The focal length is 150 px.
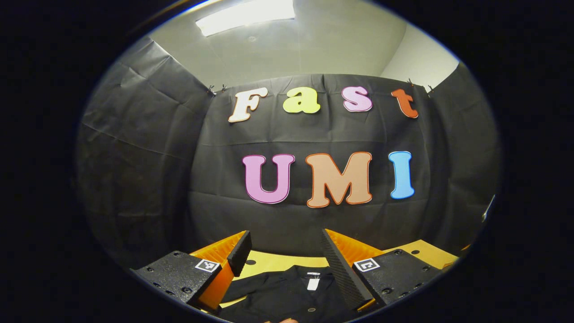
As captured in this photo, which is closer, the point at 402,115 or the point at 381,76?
the point at 402,115

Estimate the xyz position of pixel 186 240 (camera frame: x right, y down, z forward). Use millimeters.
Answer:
(-663, 582, 626)

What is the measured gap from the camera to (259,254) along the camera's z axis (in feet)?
1.891

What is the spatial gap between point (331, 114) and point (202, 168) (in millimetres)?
891

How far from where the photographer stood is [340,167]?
0.643 meters

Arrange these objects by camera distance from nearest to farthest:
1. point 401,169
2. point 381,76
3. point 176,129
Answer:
point 401,169, point 176,129, point 381,76

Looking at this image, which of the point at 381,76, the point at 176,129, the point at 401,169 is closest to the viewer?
the point at 401,169

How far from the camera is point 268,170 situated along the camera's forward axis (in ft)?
2.421

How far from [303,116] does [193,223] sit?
1.054m

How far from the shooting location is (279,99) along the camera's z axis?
0.840 meters

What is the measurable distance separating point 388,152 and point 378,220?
39.6 centimetres

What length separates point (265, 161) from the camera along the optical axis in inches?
29.66

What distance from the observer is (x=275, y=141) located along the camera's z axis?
76.8 centimetres

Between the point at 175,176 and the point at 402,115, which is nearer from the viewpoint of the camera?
the point at 402,115

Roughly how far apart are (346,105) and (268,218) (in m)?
0.816

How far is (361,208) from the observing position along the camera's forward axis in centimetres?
58.8

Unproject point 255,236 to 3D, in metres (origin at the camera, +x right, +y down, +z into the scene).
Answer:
(-0.168, 0.448, 0.658)

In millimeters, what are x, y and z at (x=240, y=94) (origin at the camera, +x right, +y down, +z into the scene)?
(-369, -610, 957)

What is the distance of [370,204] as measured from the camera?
0.580 m

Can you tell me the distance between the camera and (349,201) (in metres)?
0.607

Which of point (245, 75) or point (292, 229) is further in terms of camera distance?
point (245, 75)

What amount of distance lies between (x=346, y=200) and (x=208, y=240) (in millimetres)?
869

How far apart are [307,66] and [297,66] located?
150 millimetres
